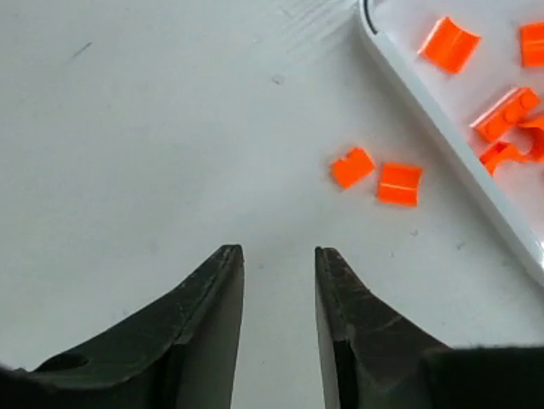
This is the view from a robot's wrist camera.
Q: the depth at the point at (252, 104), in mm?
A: Approximately 227 mm
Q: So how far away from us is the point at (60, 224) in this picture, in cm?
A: Approximately 24.4 cm
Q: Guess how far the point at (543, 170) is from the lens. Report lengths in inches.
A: Approximately 8.5 in
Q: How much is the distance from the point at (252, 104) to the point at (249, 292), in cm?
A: Approximately 8.0 cm
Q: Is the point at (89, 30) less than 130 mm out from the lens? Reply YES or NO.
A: NO
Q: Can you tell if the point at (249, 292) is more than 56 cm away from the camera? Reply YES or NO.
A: NO
